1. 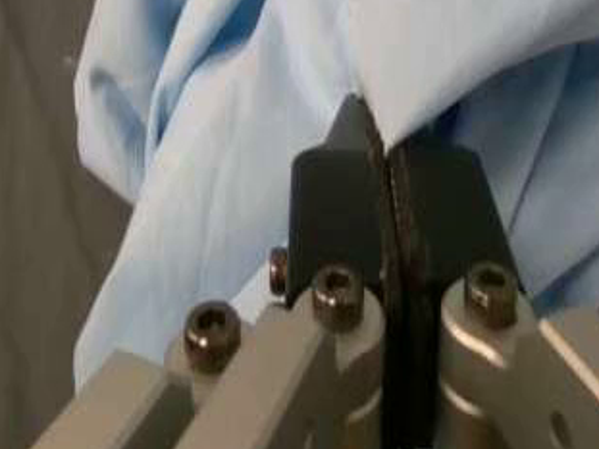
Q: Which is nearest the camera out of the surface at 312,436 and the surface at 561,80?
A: The surface at 312,436
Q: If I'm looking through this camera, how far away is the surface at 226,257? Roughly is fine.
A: About 15 cm
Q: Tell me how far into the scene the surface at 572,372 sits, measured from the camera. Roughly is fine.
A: About 7 cm
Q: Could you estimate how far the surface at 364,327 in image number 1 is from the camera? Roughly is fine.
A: About 9 cm
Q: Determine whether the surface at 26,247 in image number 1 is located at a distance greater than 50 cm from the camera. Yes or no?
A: No
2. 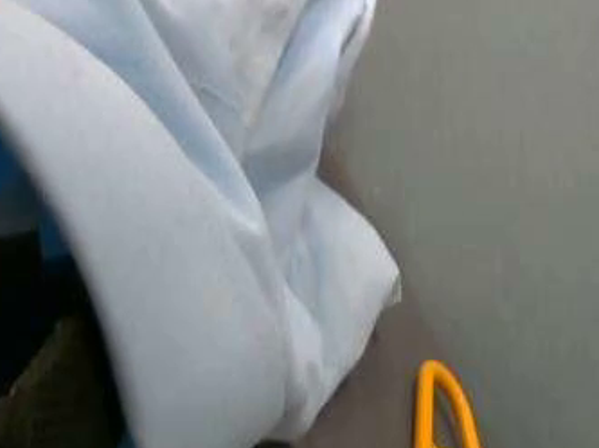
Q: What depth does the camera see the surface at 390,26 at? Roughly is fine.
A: About 57 cm
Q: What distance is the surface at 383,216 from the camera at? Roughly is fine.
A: About 56 cm
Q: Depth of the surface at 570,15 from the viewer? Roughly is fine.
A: About 49 cm
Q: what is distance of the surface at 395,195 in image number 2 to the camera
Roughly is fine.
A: About 56 cm
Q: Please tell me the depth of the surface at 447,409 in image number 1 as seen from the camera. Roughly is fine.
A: About 9 cm
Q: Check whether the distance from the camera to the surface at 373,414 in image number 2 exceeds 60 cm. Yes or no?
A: No
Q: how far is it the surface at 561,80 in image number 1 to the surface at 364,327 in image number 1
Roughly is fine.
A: About 8 cm
